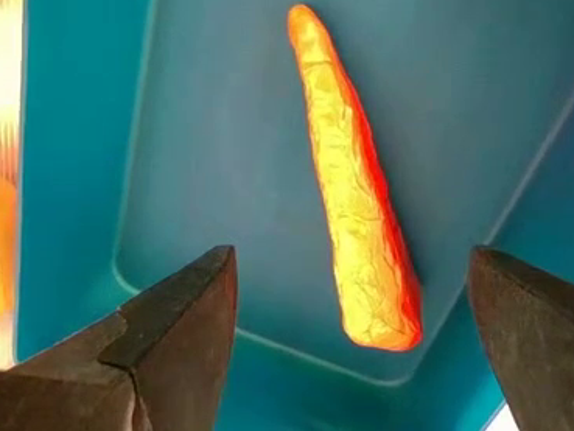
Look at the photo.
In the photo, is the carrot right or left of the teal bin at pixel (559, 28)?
left

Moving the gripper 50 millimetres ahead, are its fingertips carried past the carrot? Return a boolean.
false

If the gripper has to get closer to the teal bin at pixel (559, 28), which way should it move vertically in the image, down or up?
up

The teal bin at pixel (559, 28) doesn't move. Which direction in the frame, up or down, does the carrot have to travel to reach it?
up

